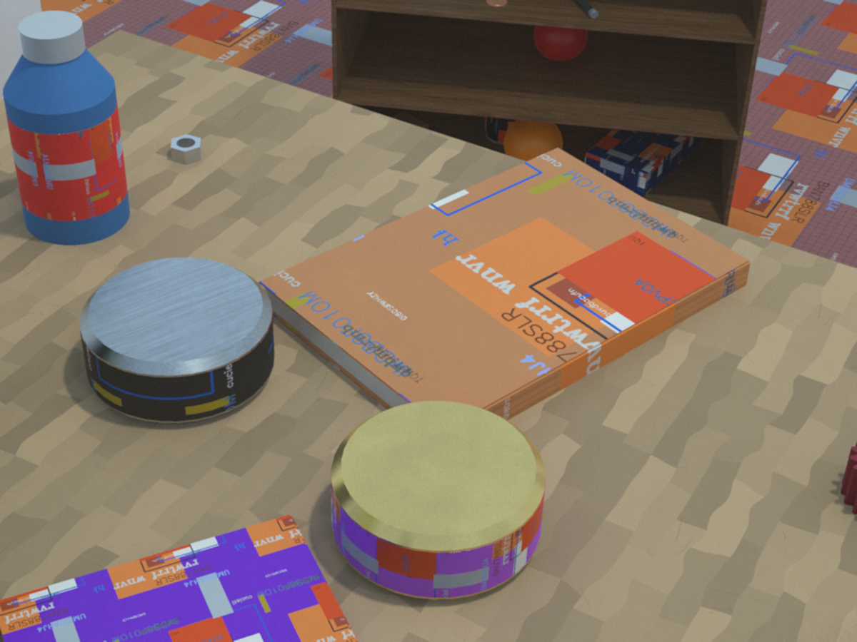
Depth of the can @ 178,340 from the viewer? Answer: 64.8 cm
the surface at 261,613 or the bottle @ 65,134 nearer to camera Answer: The surface at 261,613
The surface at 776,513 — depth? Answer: 62.3 cm
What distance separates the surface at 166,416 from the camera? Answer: 65.0 cm
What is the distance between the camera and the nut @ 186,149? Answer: 82.2 cm
